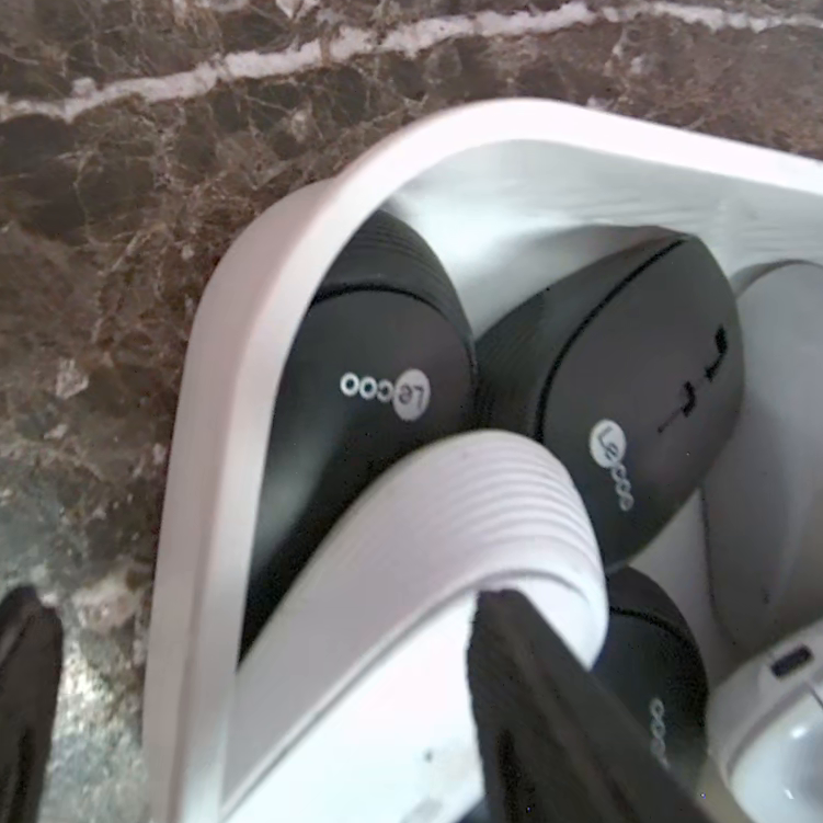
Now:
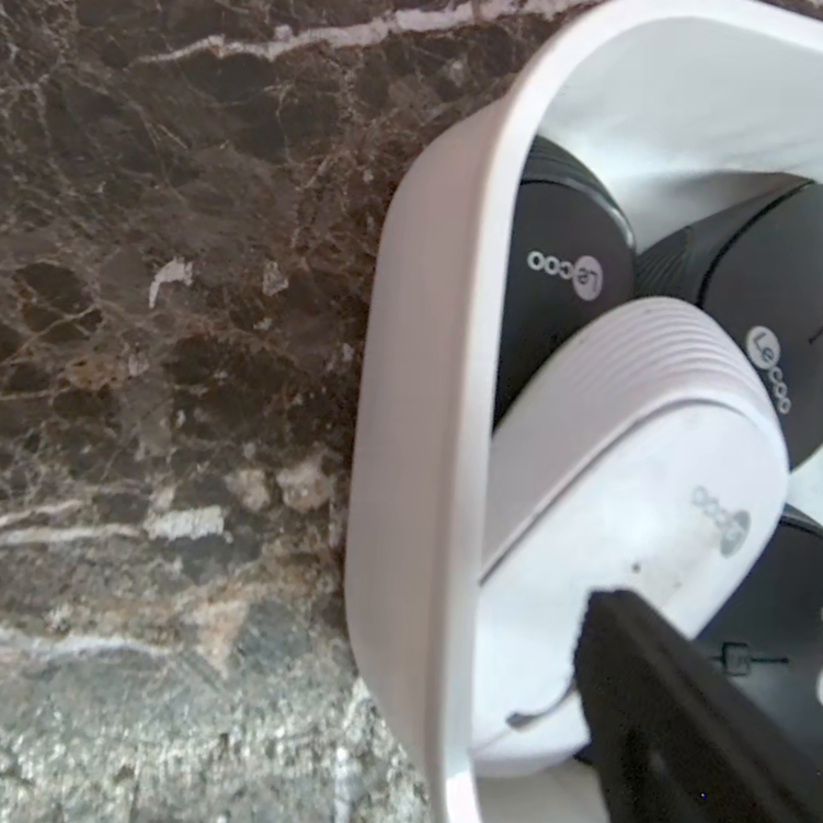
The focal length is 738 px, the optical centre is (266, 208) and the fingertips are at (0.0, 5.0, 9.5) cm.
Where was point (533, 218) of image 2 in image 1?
[345, 337]
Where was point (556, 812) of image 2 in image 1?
out of view
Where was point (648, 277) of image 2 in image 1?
[497, 357]
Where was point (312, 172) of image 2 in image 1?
[119, 252]
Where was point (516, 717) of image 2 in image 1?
out of view
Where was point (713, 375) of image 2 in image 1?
[525, 540]
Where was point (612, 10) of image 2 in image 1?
[438, 126]
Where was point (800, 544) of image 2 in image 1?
[637, 633]
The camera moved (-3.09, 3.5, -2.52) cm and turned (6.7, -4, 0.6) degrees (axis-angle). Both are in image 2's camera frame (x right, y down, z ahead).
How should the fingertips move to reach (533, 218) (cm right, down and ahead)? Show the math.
In image 1: (345, 337)
Lens distortion: small
Without the rotation = (345, 337) rotated by (-6.7, 4, -0.6) degrees = (402, 429)
Disparity in y = 429 - 218 = 211 px
Pixels from centre = 429 - 208 = 221 px
Depth = (focal length * move down - pixels from centre * move ahead) / disparity = (738 * 3.5 - 221 * (-2.52)) / 211 = (2583 - (-556.92)) / 211 = 3139.92 / 211 = 14.9 cm
Right of the camera = (x - centre x) * depth / focal length = (533 - 266) * 14.9 / 738 = 5.4 cm
Down from the camera = (y - centre y) * depth / focal length = (218 - 208) * 14.9 / 738 = 0.2 cm
From the fingertips = (right, down, depth) - fingertips = (5.4, 0.2, 14.9) - (0.0, 5.0, 9.5) = (5.4, -4.8, 5.4) cm
Between the fingers? no
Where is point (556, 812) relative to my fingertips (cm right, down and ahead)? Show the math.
In image 1: out of view, so can't triangulate
Depth: about 15.2 cm
Right of the camera: about 6.0 cm
Down from the camera: about 11.7 cm
From the fingertips = (right, down, depth) - fingertips = (6.0, 11.7, 15.2) - (0.0, 5.0, 9.5) = (6.0, 6.7, 5.7) cm
Between the fingers? no
